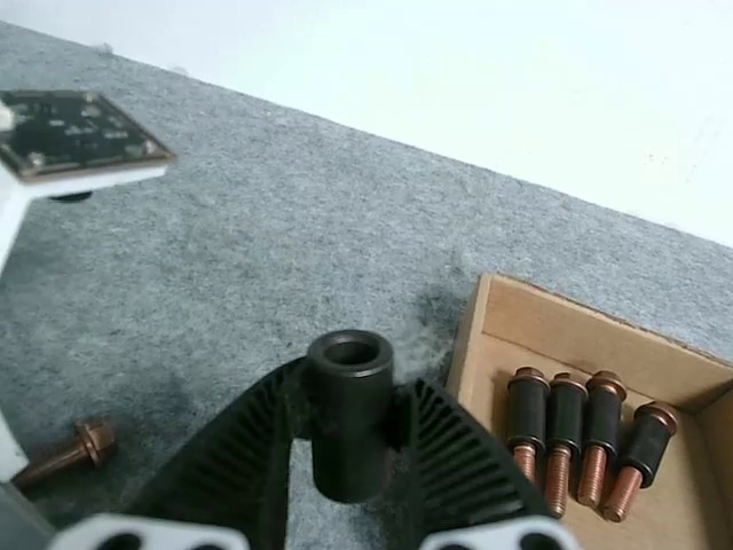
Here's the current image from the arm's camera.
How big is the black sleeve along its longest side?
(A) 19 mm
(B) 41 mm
B
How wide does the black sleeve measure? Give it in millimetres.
21 mm
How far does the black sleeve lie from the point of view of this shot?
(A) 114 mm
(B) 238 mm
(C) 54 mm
A
